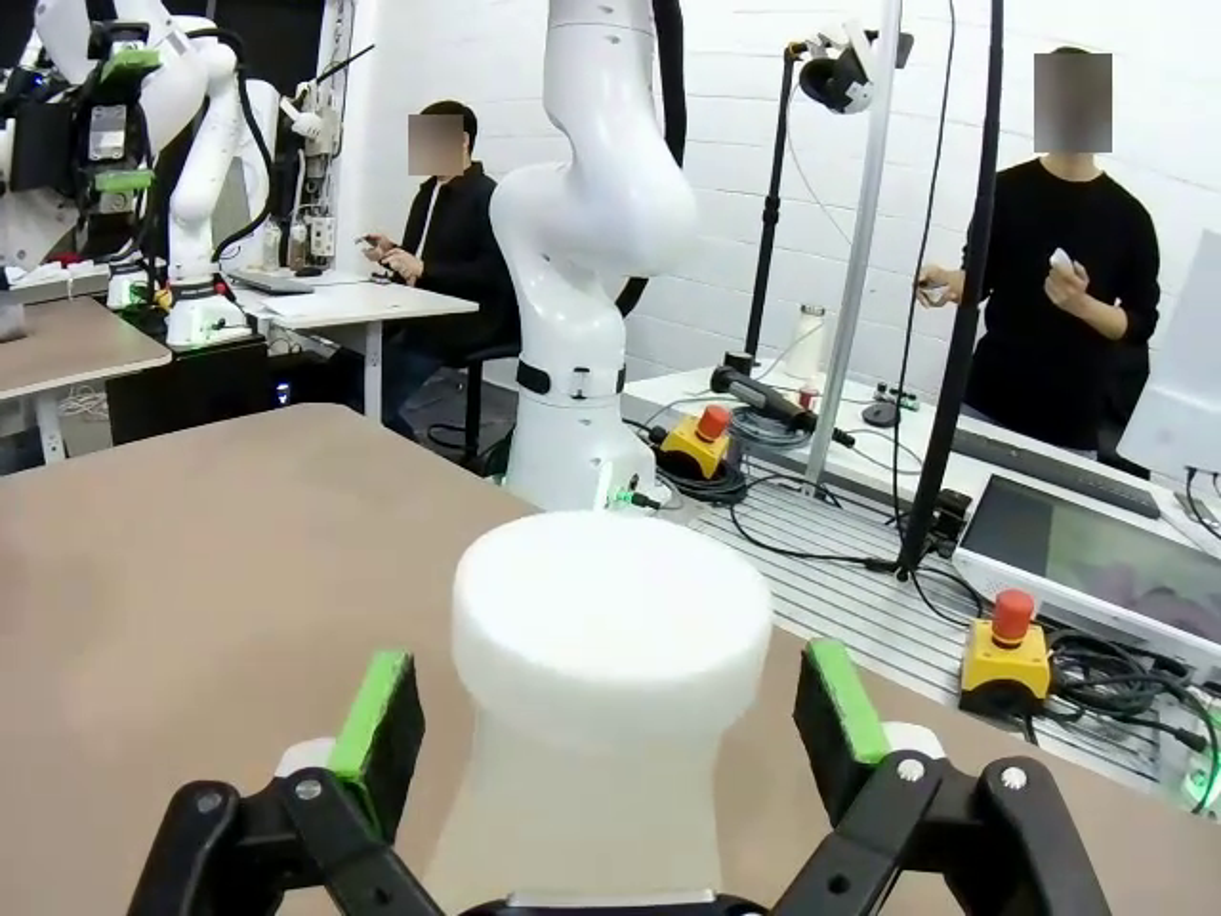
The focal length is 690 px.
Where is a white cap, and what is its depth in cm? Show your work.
Position in the image: (607, 628)
Opposite edges: (455, 629), (769, 629)
Size in the image = 769 - 455 = 314 px
Real size ≈ 4.7 cm
Depth = focal length * real size / size in the image = 690 * 4.7 / 314 = 10.3 cm
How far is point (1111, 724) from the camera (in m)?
0.500
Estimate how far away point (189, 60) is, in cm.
40.3
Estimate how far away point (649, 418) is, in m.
1.098
